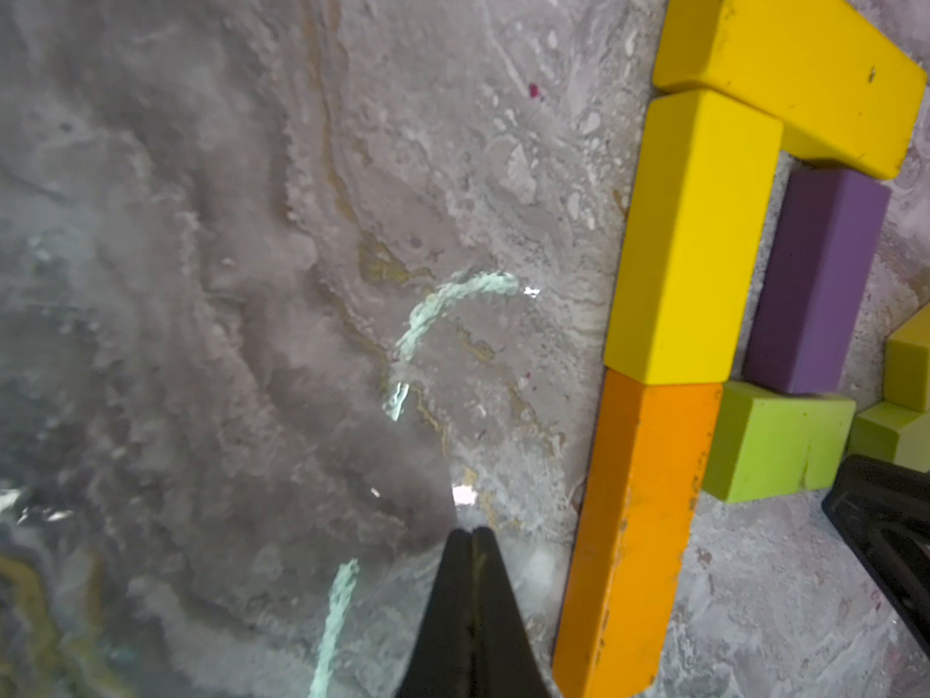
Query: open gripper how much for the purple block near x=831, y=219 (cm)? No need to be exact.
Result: Best guess: 3 cm.
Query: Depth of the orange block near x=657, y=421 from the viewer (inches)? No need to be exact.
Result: It's roughly 4 in from the lens.
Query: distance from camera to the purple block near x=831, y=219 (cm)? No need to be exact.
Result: Somewhere near 12 cm.
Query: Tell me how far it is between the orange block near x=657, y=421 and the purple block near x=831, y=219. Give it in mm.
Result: 75 mm or so.
